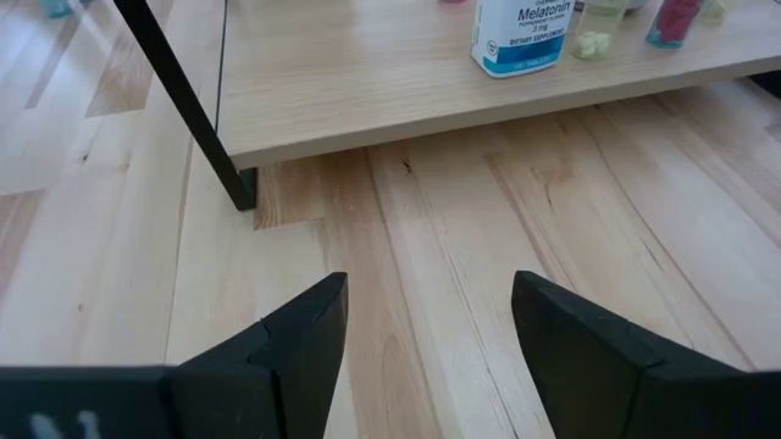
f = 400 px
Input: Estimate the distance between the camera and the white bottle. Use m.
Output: Around 0.217 m
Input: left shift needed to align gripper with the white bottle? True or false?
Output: False
